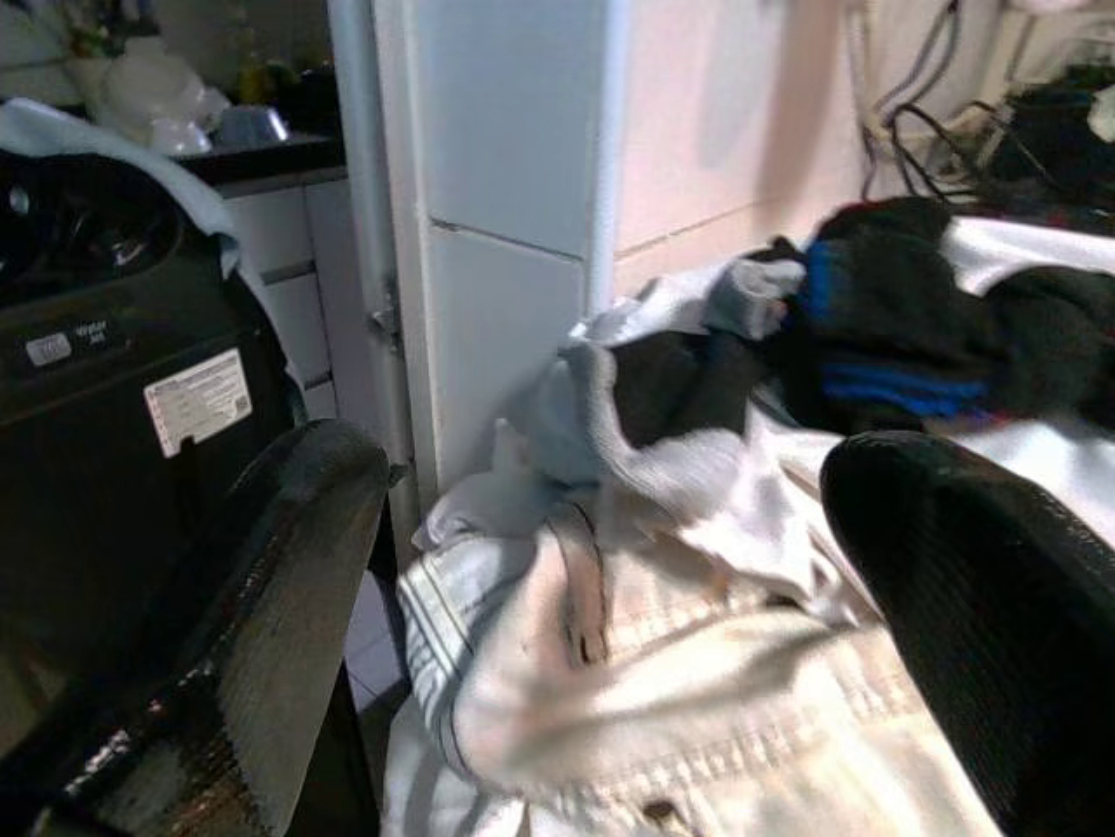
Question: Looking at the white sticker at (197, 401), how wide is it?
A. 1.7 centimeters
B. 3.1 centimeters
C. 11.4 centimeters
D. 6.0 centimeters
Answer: D

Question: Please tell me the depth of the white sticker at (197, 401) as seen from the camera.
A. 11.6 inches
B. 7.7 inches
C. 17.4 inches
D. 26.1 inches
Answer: C

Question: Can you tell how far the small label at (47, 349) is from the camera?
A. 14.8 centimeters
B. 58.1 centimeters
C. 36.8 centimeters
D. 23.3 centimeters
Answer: C

